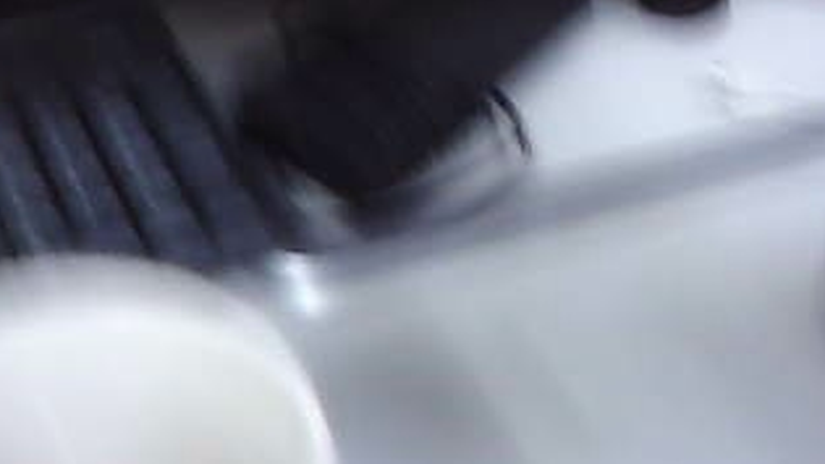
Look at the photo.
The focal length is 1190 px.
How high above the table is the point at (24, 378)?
11.0 centimetres
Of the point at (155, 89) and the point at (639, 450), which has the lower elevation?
the point at (639, 450)
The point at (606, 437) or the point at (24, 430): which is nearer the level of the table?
the point at (606, 437)
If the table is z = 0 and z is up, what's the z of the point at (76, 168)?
3.0 centimetres
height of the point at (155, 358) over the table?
11.3 centimetres
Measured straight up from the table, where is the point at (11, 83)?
3.0 centimetres
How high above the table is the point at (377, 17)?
3.7 centimetres
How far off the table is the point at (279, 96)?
3.6 centimetres
